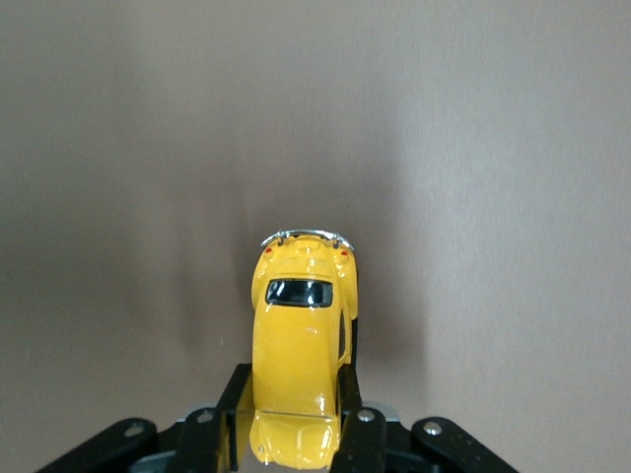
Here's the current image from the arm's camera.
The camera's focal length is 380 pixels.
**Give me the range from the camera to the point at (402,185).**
17.0 cm

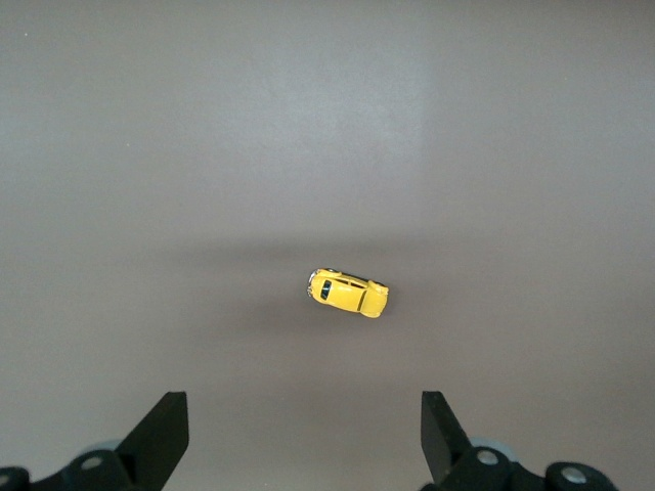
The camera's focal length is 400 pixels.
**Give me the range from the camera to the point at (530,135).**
52.3 cm

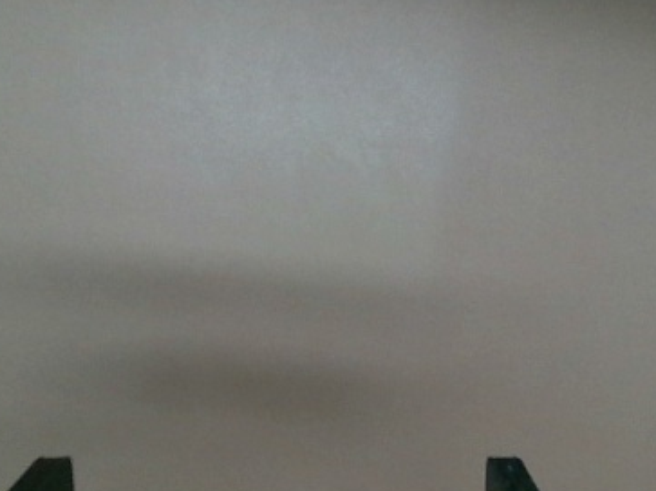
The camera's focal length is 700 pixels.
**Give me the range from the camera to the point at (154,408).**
53.8 cm

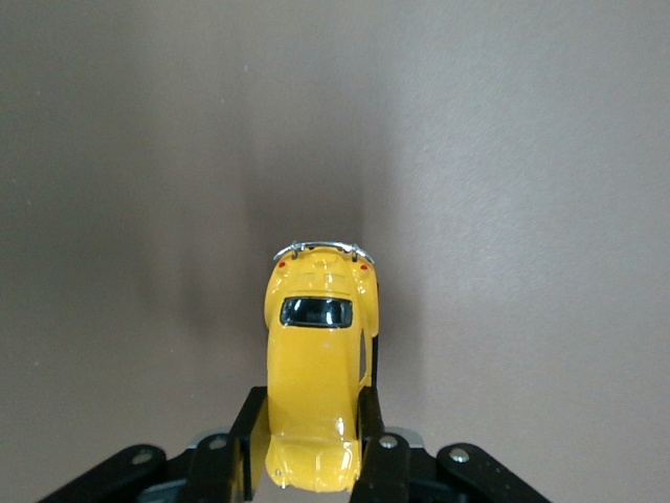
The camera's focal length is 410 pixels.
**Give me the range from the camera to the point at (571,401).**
20.0 cm

